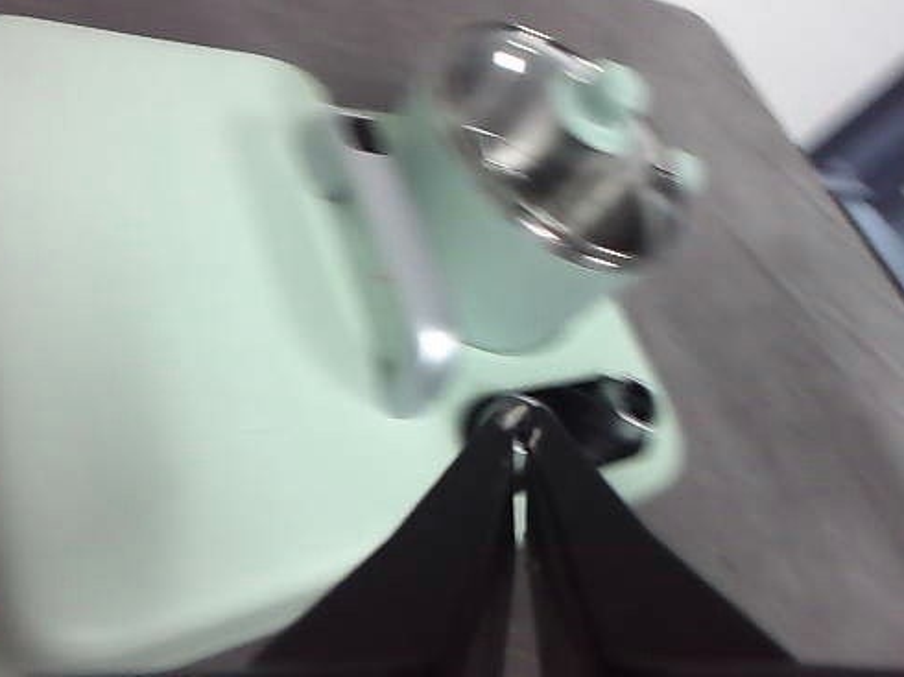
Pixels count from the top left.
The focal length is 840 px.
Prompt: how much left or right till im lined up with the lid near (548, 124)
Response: right 0.013 m

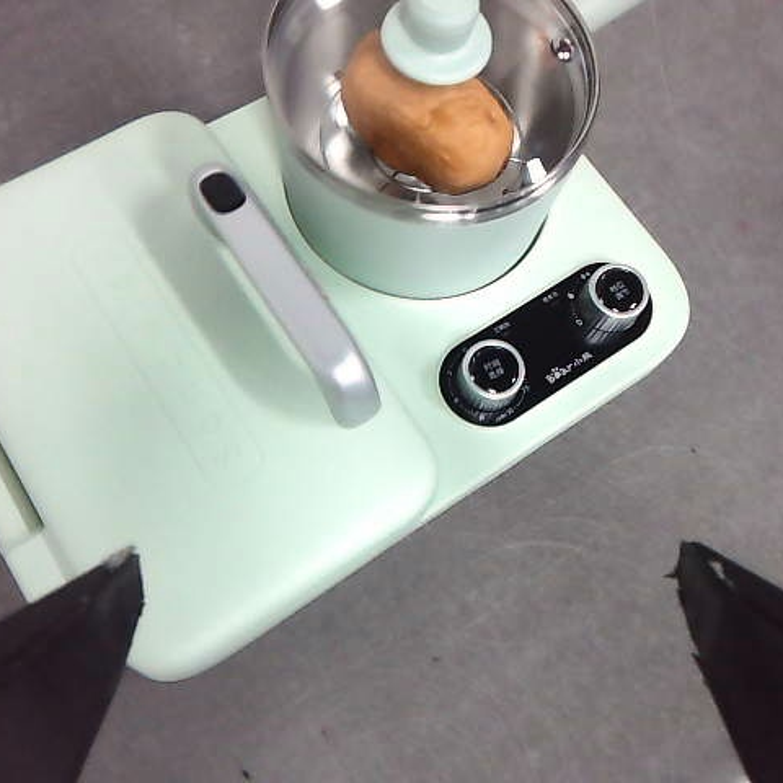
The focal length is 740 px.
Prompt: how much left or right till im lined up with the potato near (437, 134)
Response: right 0.011 m

